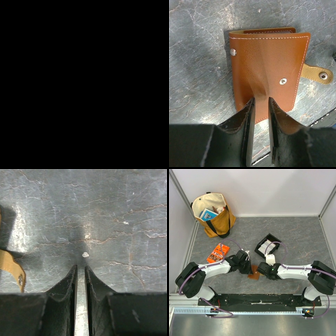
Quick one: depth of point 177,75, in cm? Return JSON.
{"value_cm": 12.0}
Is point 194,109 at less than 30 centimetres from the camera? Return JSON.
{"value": true}
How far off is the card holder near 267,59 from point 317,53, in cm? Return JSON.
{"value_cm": 9.2}
